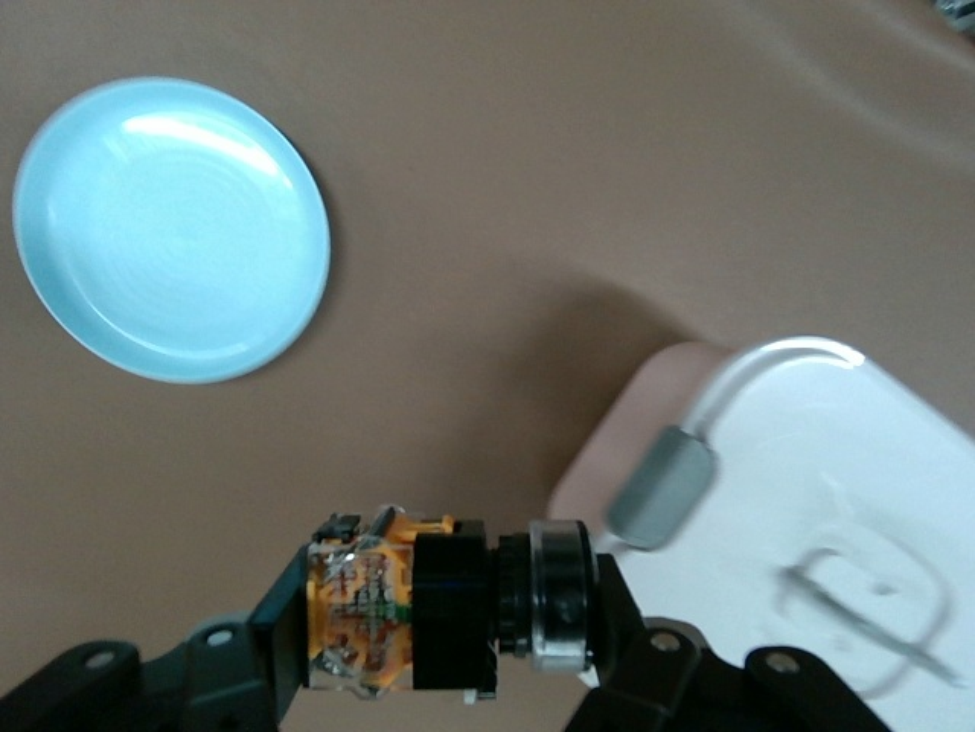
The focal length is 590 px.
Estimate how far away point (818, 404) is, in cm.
31.0
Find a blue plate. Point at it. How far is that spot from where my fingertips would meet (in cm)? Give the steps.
Where the fingertips would meet: at (455, 596), depth ≈ 16.4 cm
Blue plate: at (171, 224), depth ≈ 38.0 cm
Ahead = object depth - fingertip depth = 38.0 - 16.4 = 21.6 cm
Right of the fingertips ≈ -19.8 cm
Down from the fingertips ≈ -15.8 cm
Straight-line distance = √(ahead² + right² + down²) = √(21.6² + (-19.8)² + (-15.8)²) = 33.3 cm
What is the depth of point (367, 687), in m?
0.129
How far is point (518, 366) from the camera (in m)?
0.441
